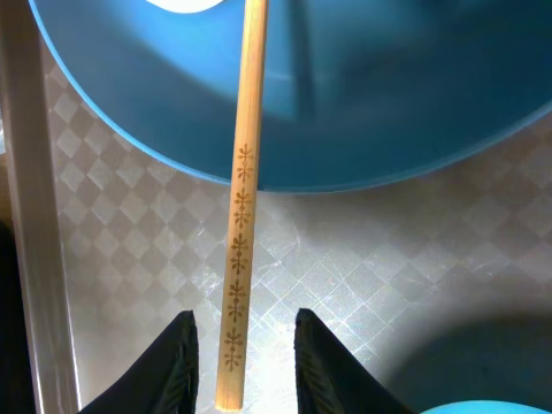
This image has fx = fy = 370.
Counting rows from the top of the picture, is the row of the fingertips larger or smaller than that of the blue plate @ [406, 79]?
larger
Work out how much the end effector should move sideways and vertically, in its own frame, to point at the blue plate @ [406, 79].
right 0.061 meters, then up 0.056 meters
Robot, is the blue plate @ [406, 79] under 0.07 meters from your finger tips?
no
